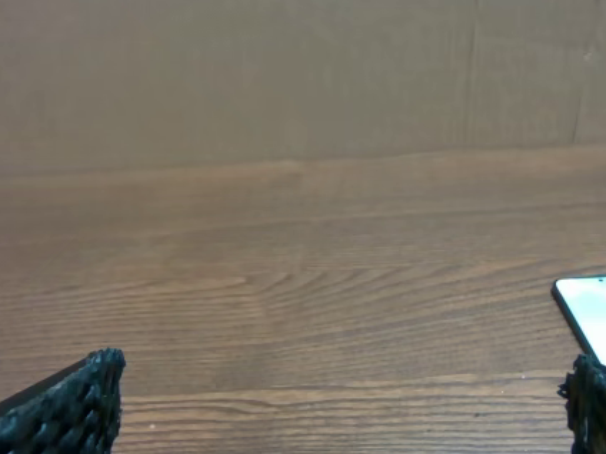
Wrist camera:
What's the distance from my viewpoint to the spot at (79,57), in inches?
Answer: Roughly 22.9 inches.
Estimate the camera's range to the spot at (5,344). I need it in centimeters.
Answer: Estimated at 37.3 centimeters.
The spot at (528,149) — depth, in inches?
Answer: Somewhere near 22.7 inches.
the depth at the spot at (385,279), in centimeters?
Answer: Its depth is about 38.6 centimeters.
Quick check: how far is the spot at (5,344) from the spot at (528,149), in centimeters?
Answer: Close to 58.6 centimeters.
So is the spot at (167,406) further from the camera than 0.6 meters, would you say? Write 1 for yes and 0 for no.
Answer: 0
